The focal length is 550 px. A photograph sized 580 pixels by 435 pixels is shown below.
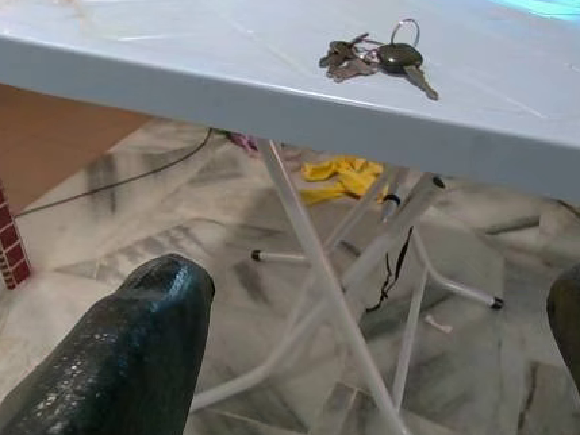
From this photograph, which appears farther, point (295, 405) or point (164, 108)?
point (295, 405)

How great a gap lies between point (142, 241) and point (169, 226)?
0.08m

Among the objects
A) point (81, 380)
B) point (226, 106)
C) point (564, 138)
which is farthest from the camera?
point (226, 106)

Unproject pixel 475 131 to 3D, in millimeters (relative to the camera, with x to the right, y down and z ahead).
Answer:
(119, -55, 347)

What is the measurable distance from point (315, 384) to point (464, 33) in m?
0.72

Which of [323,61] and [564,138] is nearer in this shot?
[564,138]

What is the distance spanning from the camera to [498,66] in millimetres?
437

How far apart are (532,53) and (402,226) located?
0.26 m

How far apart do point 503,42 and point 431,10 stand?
0.341 feet

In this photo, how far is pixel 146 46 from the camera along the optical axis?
0.42 m

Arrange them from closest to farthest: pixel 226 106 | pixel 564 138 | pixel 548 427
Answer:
pixel 564 138, pixel 226 106, pixel 548 427

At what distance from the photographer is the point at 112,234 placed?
1.38 m

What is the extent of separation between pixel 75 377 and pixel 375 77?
367 millimetres

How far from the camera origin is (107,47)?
1.378 feet

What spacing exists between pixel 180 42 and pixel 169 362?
394 millimetres

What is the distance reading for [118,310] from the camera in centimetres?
7.7

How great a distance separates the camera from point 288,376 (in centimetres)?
103.2

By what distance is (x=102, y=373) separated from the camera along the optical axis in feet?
0.21

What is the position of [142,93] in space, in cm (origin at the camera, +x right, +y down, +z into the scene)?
(-10.7, -9.0, 41.8)

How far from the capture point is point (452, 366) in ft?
3.48

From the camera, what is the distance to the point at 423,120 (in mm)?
354

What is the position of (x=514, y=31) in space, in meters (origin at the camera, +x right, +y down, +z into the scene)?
(0.218, -0.181, 0.527)

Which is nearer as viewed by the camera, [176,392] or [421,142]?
[176,392]
